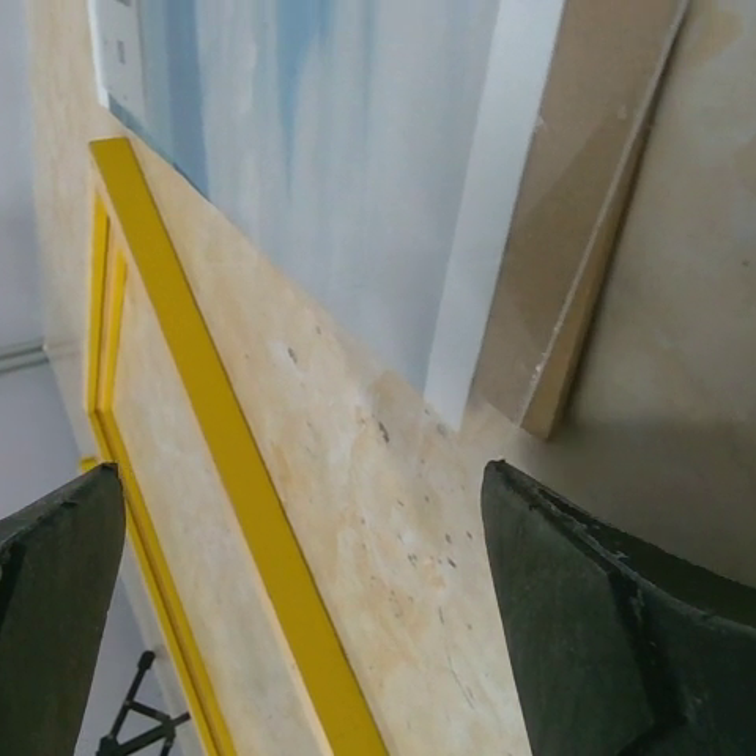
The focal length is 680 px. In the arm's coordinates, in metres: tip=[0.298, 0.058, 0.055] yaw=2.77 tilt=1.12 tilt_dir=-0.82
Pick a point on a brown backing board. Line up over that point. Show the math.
Brown backing board: pixel (583, 237)
Going straight down, the gripper lands at: (463, 428)
Gap right in the picture ≈ 0.030 m
Gap up in the picture ≈ 0.056 m
Picture right, in the arm's axes = (cos(yaw), sin(yaw)) = (cos(2.77), sin(2.77)) = (-0.932, 0.363)
Picture up, in the arm's axes = (-sin(yaw), cos(yaw)) = (-0.363, -0.932)
Move = gap right * picture right + gap up * picture up = 0.030 * (-0.932, 0.363) + 0.056 * (-0.363, -0.932) = (-0.048, -0.041) m
New position = tip + move = (0.298, 0.058) + (-0.048, -0.041) = (0.250, 0.017) m
Distance to move = sqrt((-0.048)^2 + (-0.041)^2) = 0.063 m
Lined up before the move (within 0.02 m)? 0.063 >= 0.02, so no
